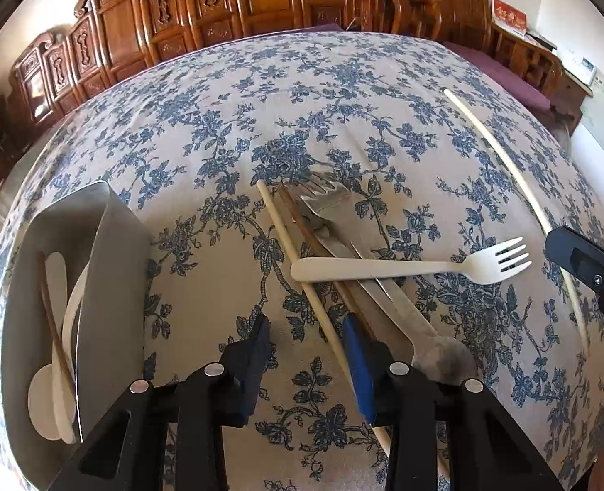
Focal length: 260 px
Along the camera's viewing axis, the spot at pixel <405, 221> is 156 millimetres out.
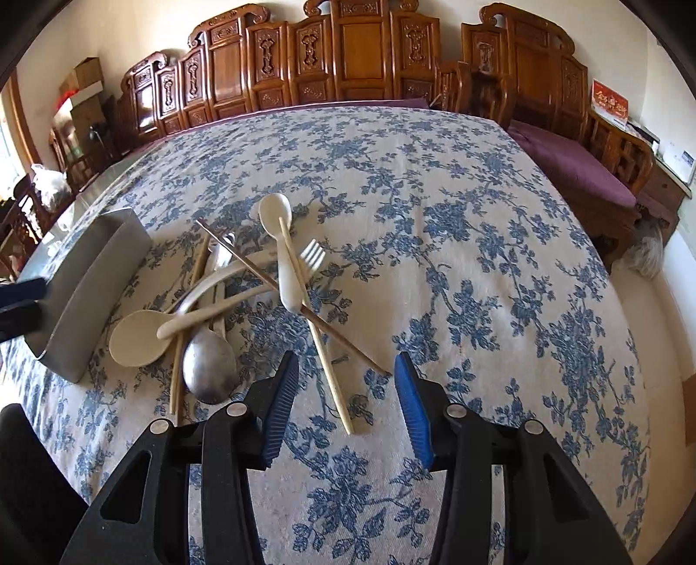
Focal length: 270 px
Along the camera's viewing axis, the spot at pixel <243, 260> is 195 millimetres out.
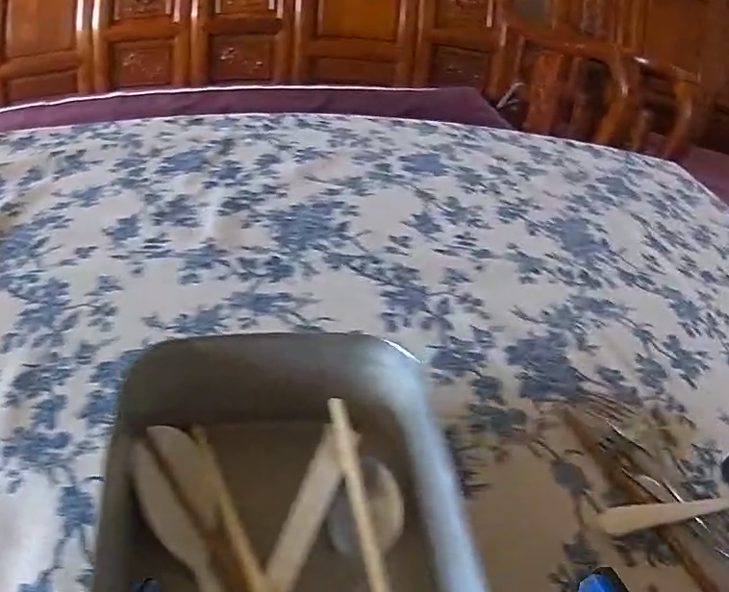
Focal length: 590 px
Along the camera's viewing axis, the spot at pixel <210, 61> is 1217 millimetres out.
